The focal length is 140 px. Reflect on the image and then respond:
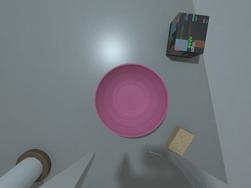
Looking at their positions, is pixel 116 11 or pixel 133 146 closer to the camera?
pixel 116 11

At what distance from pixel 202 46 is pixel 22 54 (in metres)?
0.452

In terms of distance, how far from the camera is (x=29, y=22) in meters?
0.377

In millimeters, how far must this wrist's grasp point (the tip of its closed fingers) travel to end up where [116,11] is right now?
364

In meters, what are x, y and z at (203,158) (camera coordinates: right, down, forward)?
(0.223, 0.185, 0.412)

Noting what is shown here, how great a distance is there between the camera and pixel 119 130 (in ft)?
1.167

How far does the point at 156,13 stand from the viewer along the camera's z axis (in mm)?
376

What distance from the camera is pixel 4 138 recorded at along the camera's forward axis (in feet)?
1.328

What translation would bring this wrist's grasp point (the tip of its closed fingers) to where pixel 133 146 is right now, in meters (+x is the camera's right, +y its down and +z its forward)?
(0.015, 0.093, 0.271)

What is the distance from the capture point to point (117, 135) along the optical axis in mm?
405

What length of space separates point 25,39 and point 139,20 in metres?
0.303

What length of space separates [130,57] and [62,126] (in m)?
0.269

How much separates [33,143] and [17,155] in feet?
0.190

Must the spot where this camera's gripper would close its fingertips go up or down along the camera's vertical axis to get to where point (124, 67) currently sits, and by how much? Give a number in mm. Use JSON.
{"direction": "up", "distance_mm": 121}

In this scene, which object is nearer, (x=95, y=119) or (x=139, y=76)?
(x=139, y=76)

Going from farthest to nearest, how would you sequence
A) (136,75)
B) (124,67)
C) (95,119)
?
(95,119) > (136,75) > (124,67)

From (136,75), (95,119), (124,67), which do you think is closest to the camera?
(124,67)

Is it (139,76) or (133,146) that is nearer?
(139,76)

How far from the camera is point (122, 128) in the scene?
363 mm

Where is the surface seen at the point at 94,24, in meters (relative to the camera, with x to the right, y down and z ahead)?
(-0.082, -0.184, 0.378)

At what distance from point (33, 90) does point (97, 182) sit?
0.319 meters

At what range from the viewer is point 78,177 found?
9.0cm

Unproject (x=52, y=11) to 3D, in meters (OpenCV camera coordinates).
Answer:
(-0.192, -0.215, 0.375)

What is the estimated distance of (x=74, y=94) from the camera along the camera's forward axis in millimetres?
394

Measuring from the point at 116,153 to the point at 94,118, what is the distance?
0.118m

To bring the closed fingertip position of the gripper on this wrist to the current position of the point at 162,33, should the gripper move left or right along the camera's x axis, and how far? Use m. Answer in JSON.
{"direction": "right", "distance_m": 0.091}

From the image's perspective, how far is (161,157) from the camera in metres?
0.412
